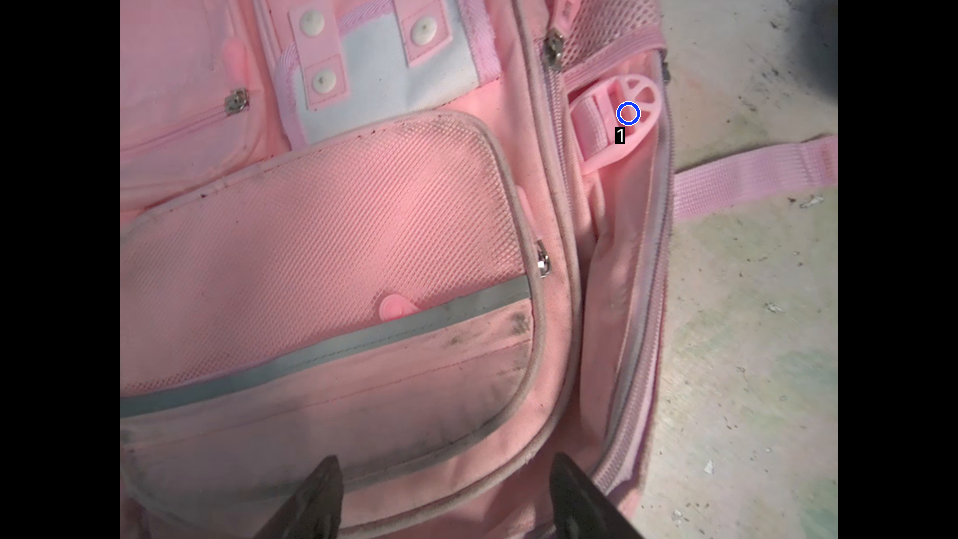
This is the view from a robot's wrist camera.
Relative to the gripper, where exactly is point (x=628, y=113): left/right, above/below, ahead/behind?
Right 7.8 centimetres; up 9.3 centimetres; forward 8.0 centimetres.

